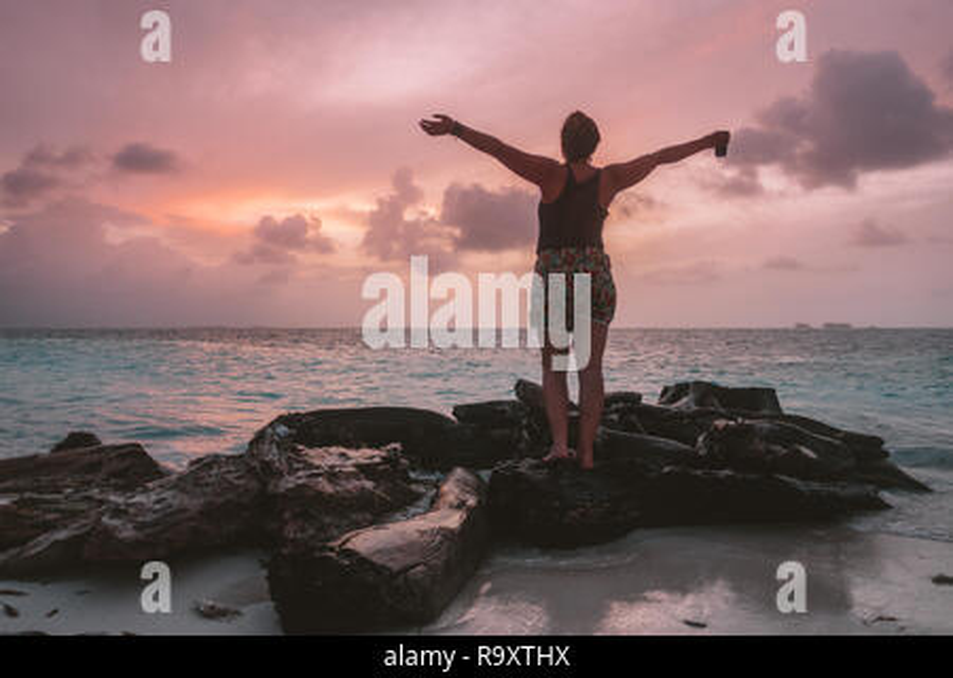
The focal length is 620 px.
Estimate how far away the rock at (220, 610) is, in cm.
329.1
